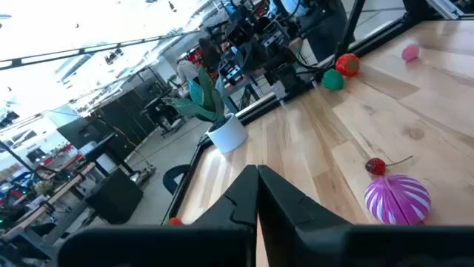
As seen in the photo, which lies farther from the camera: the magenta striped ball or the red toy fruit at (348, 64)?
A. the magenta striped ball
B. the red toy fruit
B.
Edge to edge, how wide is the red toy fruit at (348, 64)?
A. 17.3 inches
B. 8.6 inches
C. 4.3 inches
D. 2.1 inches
D.
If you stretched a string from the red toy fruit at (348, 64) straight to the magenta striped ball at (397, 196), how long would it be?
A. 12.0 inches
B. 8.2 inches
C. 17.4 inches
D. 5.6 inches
C.
